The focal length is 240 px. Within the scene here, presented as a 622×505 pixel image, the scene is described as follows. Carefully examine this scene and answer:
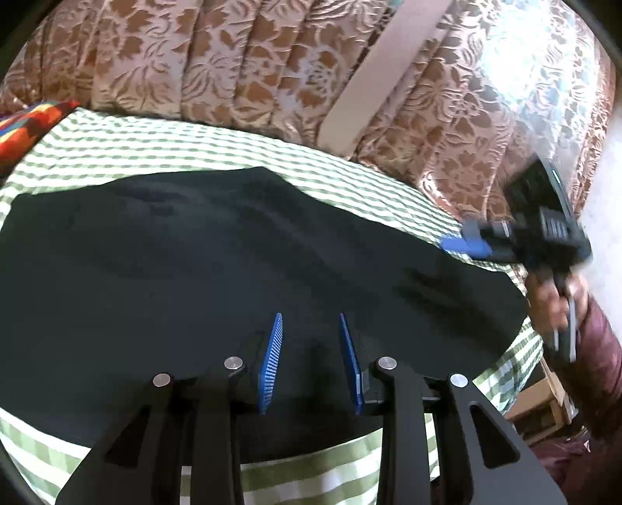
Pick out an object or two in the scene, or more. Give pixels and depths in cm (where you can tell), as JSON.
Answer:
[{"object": "bright multicoloured cloth", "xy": [27, 124]}, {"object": "green-and-white checked sheet", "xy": [163, 144], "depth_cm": 28.4}, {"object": "brown flowered curtain", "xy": [241, 66], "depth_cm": 30.8}, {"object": "dark red sleeve", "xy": [599, 350]}, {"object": "black pants", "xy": [218, 249], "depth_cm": 17.4}]

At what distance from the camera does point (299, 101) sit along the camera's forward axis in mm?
404

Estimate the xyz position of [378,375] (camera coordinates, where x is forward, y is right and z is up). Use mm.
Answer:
(73, 23, -40)

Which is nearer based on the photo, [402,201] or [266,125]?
[266,125]

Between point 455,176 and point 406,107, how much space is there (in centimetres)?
25.1

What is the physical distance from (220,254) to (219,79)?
1.193ft

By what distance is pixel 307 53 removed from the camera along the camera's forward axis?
30.4cm

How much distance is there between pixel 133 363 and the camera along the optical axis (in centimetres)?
10.0

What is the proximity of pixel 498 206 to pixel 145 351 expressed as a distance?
33.91 inches

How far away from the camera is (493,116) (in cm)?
38.8

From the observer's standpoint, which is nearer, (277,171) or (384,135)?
(277,171)

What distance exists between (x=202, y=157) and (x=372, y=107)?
0.359 m

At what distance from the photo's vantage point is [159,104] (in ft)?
1.055

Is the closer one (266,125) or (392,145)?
(266,125)

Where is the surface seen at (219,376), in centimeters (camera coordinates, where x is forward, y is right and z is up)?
(6.7, -3.0, -3.8)

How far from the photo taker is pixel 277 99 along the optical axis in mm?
377

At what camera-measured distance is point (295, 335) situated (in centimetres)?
15.9

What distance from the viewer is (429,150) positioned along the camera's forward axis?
1.679 feet
